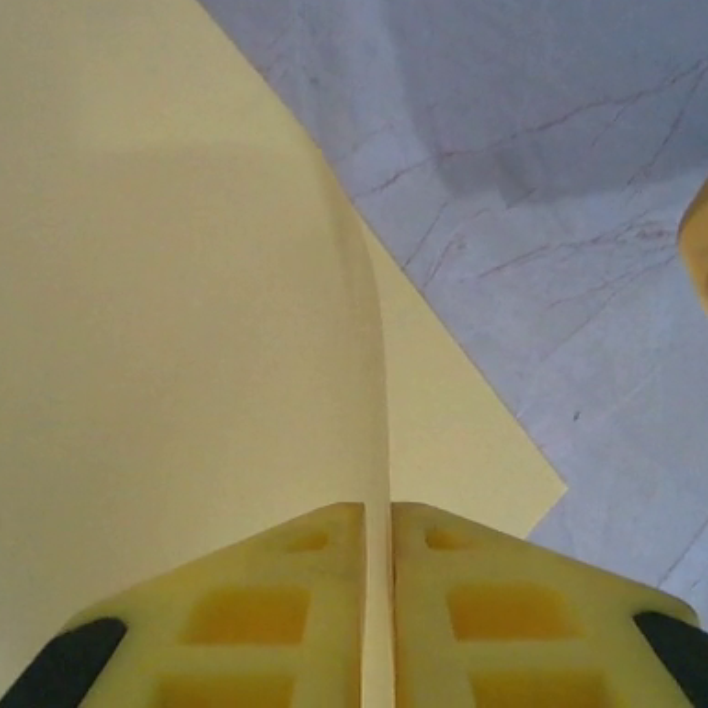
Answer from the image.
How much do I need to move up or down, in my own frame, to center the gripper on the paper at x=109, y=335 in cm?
1.3 centimetres up
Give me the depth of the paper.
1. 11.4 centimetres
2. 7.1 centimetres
1
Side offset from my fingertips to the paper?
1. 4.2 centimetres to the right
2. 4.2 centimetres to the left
2
